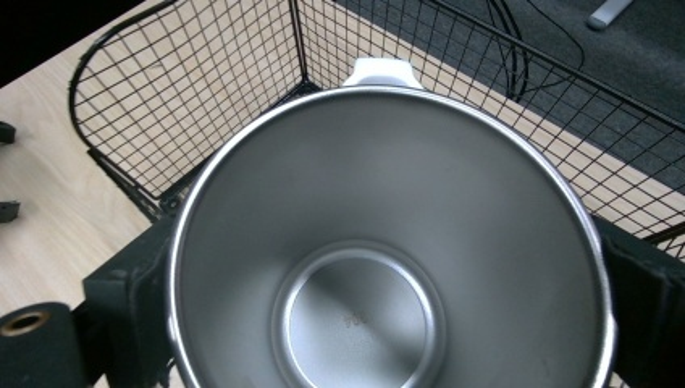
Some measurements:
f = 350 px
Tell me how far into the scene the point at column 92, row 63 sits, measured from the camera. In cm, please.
Around 41.9 centimetres

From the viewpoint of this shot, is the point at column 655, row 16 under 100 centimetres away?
No

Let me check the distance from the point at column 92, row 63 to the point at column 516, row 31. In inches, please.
Around 56.4 inches

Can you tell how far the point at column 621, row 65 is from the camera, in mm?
Around 1283 millimetres

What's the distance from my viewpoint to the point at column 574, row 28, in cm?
Around 136.9 centimetres

